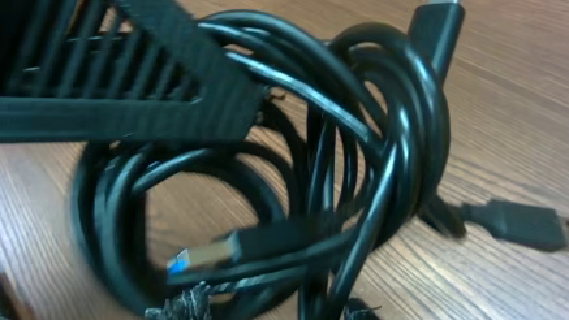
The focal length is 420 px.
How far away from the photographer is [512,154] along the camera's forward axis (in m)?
0.43

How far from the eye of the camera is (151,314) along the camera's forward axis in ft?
0.36

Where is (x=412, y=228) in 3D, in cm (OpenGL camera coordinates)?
(12.6, -6.8, -42.0)

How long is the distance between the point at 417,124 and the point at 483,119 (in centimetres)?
40.5

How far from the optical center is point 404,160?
9.7cm

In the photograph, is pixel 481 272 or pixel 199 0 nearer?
pixel 481 272

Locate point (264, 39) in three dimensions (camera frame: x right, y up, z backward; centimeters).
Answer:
(-0.5, 3.1, -11.0)

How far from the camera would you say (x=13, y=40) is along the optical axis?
0.09m

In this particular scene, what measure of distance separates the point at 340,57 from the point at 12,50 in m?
0.07

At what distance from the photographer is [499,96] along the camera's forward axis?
464 millimetres

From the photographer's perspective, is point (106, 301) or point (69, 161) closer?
point (106, 301)

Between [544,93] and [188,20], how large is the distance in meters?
0.47

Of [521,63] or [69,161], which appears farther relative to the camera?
[69,161]

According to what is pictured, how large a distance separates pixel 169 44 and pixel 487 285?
0.38m

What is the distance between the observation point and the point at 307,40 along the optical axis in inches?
4.25

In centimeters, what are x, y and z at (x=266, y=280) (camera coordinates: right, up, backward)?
(-0.5, -3.1, -10.9)

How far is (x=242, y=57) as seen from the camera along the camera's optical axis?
0.10 meters

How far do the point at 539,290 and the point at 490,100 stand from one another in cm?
20.4

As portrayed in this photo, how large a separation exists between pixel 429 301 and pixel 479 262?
5.9 cm

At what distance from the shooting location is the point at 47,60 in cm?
9.1

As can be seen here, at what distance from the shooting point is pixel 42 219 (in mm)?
558

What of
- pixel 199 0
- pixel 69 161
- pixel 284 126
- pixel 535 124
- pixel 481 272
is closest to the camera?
pixel 284 126

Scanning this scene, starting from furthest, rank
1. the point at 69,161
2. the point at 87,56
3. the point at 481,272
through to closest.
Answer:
the point at 69,161 → the point at 481,272 → the point at 87,56
